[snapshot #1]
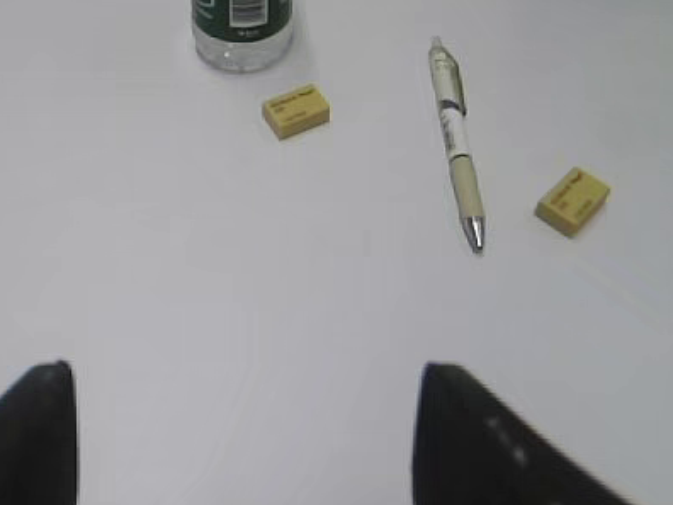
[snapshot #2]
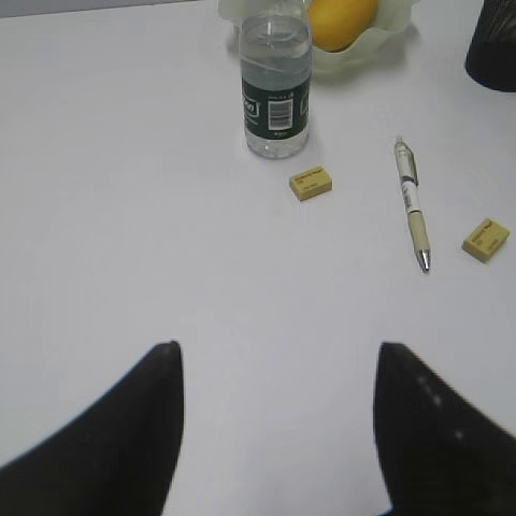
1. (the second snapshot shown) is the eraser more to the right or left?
right
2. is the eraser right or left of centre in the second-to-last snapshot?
right
